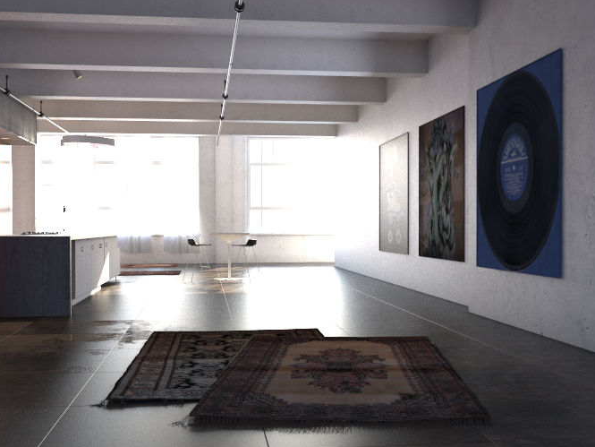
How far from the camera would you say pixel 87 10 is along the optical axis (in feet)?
29.7

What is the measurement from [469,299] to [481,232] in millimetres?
967

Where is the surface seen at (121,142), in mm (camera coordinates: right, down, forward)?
(-5109, -2332, 23108)

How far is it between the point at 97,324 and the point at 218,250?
1463 cm

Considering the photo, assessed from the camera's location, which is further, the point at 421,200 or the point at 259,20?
the point at 421,200

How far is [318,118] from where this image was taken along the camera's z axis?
59.4ft

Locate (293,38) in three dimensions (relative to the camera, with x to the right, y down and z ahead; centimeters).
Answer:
(-6, -283, 1222)

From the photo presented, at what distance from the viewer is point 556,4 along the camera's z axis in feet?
24.3

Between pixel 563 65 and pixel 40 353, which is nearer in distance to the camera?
pixel 40 353

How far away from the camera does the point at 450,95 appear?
11.3 metres

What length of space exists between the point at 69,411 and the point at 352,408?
5.36ft

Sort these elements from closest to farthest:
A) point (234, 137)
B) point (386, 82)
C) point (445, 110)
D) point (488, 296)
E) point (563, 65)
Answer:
1. point (563, 65)
2. point (488, 296)
3. point (445, 110)
4. point (386, 82)
5. point (234, 137)

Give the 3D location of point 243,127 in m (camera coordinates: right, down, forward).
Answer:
(-1.40, -2.50, 20.79)

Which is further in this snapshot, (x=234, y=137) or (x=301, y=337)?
(x=234, y=137)

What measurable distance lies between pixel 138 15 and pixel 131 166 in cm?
1440

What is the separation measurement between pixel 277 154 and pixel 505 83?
15.6 m

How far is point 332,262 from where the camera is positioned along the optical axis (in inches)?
921

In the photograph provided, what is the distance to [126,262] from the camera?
23117 mm

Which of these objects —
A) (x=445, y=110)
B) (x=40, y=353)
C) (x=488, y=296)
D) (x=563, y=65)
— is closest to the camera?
(x=40, y=353)

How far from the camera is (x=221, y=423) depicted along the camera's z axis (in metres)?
4.28

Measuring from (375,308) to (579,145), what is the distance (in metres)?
4.06

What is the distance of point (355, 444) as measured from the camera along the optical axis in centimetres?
384

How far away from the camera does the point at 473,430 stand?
4.09 m
